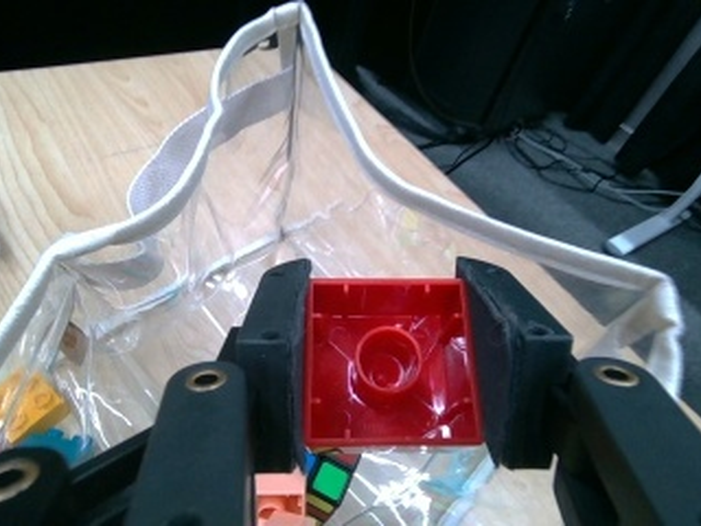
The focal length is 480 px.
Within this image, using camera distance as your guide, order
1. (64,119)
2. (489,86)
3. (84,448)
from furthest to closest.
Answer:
1. (489,86)
2. (64,119)
3. (84,448)

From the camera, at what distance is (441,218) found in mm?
176

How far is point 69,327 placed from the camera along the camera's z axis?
265 mm

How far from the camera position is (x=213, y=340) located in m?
0.333

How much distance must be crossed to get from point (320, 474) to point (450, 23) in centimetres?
151.2

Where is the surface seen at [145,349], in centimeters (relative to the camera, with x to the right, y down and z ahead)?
(-13.7, 5.8, 31.7)

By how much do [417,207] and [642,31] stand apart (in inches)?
77.36

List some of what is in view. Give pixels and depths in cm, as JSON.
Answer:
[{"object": "red brick", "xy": [393, 364], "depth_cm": 9.3}]

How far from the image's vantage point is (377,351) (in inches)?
3.66

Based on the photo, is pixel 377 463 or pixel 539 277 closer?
pixel 377 463

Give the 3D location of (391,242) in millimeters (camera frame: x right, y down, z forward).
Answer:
(37, -19, 435)

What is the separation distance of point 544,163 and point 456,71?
513 mm

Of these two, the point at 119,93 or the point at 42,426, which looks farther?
the point at 119,93

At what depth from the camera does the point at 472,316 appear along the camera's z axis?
90 mm

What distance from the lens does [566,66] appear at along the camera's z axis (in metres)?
1.673

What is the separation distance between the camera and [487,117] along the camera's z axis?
1.578 m

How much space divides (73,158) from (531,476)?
0.445 metres

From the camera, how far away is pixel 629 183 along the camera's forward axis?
1822 mm
